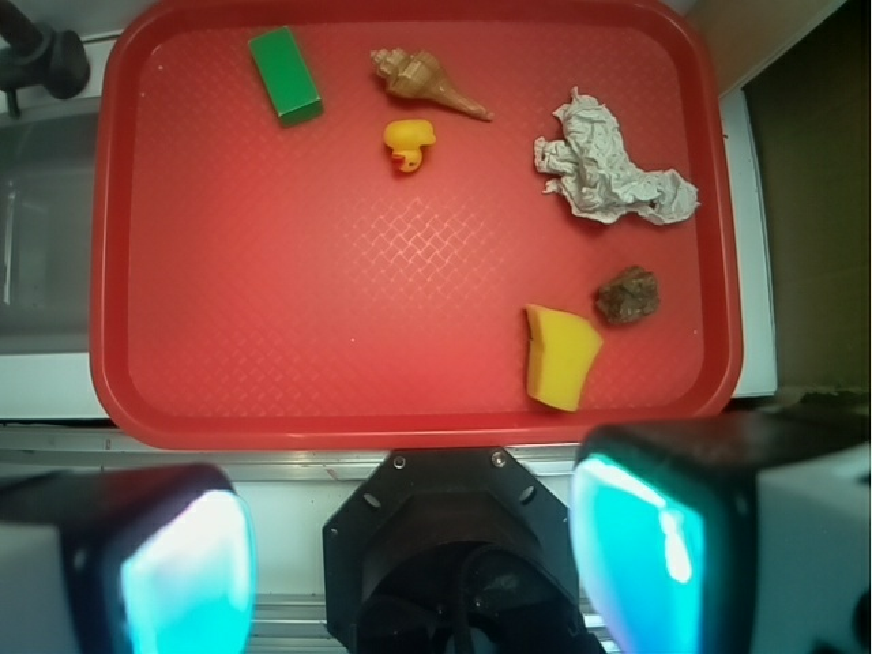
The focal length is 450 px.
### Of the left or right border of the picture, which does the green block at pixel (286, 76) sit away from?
Right

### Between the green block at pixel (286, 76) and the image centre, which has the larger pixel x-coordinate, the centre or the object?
The centre

